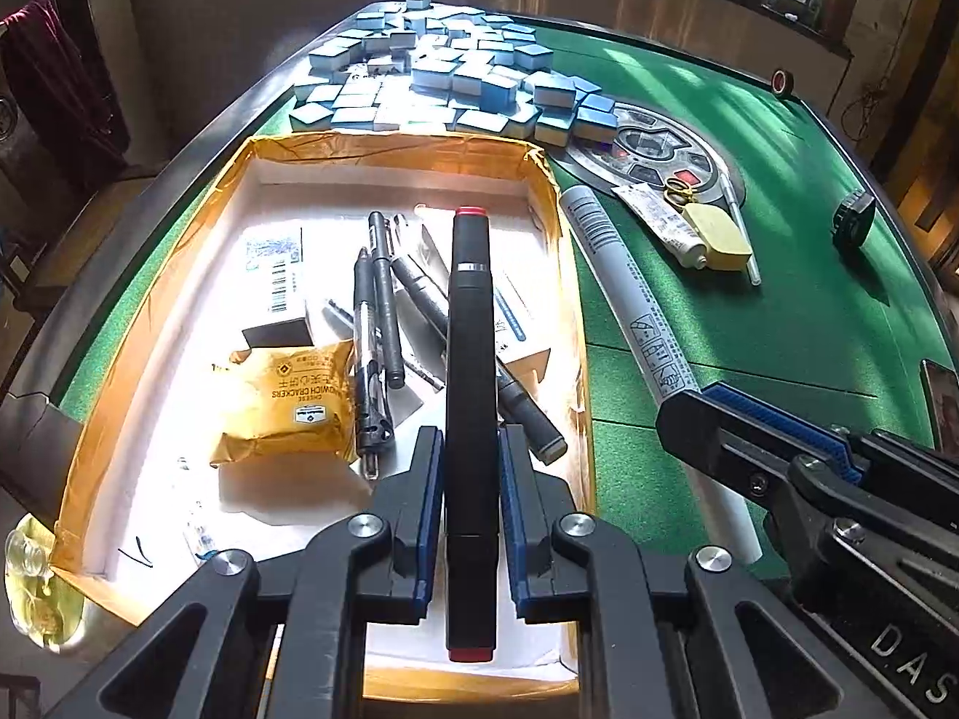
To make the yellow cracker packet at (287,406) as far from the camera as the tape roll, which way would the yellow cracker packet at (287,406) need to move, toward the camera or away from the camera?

away from the camera

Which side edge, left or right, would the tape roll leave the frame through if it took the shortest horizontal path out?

right

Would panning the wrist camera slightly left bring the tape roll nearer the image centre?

no

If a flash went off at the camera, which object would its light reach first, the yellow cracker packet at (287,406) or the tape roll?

the yellow cracker packet

